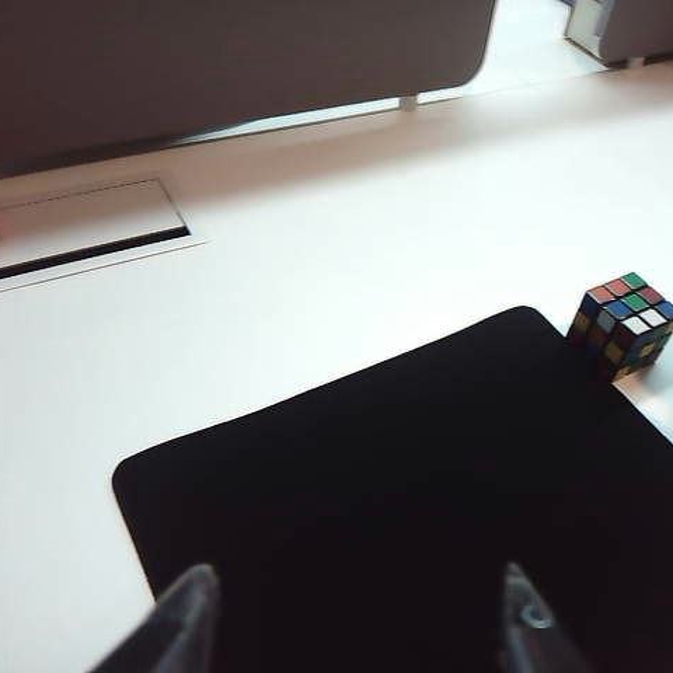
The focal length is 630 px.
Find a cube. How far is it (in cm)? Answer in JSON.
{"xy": [623, 325], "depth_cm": 49.1}
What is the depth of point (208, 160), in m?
0.654
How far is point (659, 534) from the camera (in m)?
0.432
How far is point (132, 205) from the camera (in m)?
0.589
